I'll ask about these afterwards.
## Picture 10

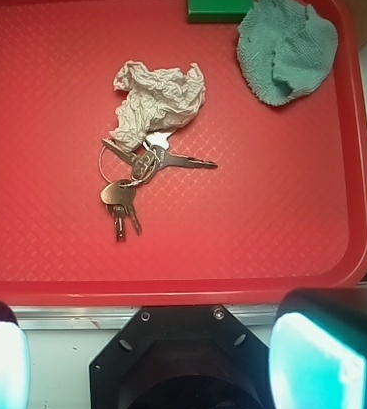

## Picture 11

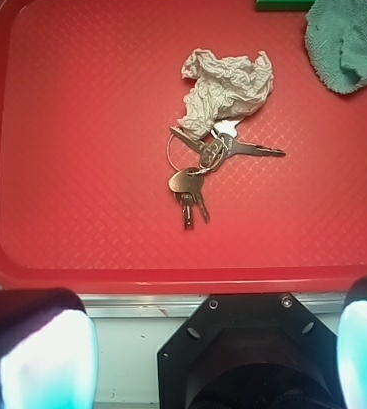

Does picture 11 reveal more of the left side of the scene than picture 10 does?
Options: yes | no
yes
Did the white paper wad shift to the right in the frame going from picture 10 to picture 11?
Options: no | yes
yes
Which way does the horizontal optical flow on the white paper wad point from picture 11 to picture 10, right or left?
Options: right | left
left
